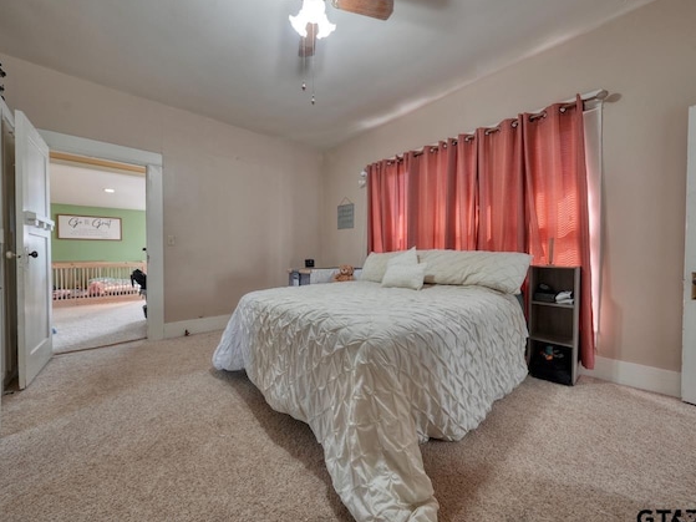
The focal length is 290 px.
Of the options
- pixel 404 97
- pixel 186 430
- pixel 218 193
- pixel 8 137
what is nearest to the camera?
pixel 186 430

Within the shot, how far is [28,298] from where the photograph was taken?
78.4 inches

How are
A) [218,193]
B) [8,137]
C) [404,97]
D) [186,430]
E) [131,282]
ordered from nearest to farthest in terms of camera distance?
[186,430] < [8,137] < [404,97] < [218,193] < [131,282]

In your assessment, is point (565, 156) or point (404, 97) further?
point (404, 97)

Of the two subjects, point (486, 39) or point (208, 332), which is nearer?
point (486, 39)

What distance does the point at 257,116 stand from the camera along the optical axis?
347 centimetres

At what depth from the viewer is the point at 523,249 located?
97.9 inches

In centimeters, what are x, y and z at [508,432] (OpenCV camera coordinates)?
(85, 92, 156)

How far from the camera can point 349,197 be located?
4.23 meters

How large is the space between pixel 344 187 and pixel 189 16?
8.68ft

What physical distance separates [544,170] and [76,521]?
340 centimetres

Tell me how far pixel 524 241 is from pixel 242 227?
3.29 m

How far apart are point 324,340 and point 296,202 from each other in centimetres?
342

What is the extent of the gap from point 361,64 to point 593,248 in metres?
2.40

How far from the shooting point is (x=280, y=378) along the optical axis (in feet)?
5.17

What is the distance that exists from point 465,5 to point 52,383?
3980 millimetres

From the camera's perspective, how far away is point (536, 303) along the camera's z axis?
7.71 feet

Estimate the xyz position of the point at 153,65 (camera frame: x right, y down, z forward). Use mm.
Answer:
(-1738, -1740, 2490)

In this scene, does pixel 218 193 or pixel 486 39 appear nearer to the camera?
pixel 486 39

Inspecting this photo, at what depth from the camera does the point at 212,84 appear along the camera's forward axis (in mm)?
2781

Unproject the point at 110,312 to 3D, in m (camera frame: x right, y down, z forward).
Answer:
(-4.06, 0.87, 4.70)

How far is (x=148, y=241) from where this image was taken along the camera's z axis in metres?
3.15

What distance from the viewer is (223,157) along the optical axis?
12.1ft
